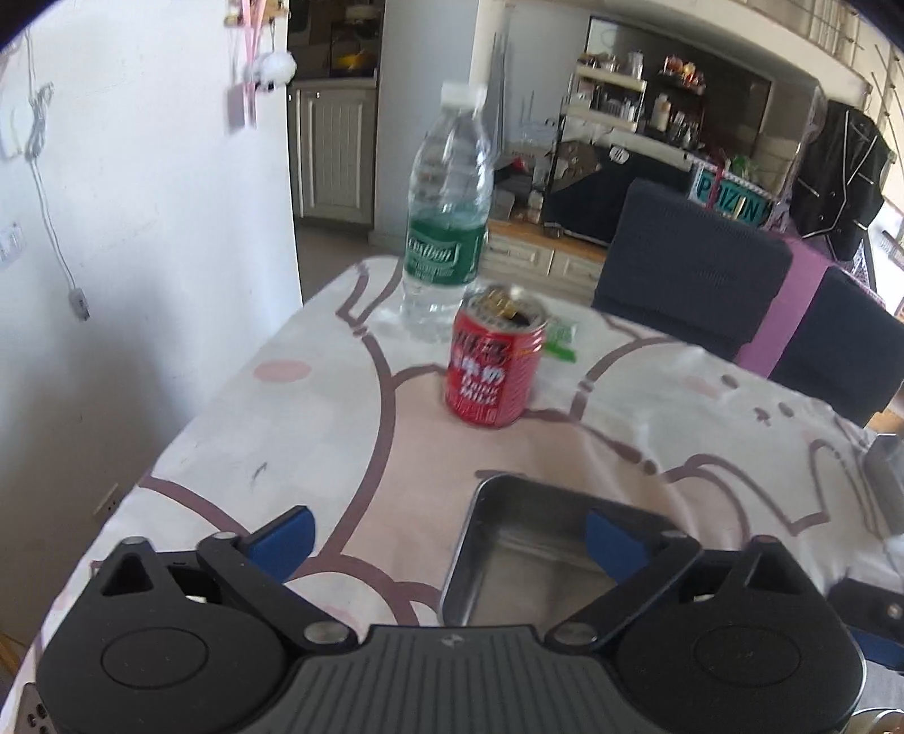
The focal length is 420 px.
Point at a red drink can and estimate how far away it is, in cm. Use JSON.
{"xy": [498, 361], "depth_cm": 27.7}
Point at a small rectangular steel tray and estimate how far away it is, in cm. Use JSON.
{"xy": [525, 558], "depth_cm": 25.2}
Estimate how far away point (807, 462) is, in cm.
33.4
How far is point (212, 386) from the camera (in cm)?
86.5
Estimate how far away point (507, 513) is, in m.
0.251
